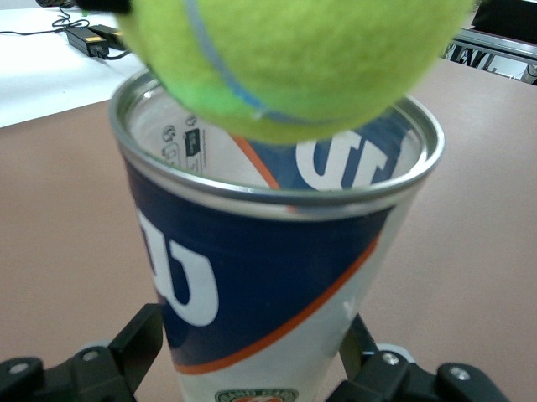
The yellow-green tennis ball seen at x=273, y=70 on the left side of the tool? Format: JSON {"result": false}
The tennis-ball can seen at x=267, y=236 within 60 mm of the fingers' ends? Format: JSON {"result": false}
